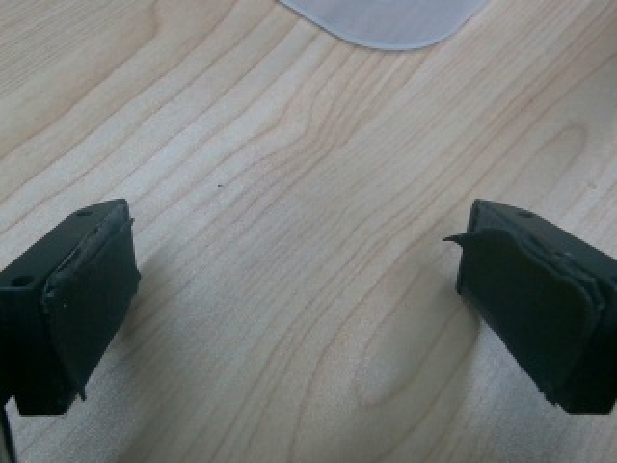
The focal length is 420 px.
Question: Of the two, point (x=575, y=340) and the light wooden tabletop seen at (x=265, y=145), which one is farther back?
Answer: the light wooden tabletop seen at (x=265, y=145)

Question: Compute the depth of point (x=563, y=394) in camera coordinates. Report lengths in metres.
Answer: 0.069 m

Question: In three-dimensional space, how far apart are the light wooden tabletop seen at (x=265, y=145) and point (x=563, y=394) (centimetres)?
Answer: 8.7 cm

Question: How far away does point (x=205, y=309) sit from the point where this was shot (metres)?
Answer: 0.097 m

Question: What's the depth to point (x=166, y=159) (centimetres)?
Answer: 11.3 cm

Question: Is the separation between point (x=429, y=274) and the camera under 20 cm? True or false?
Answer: true

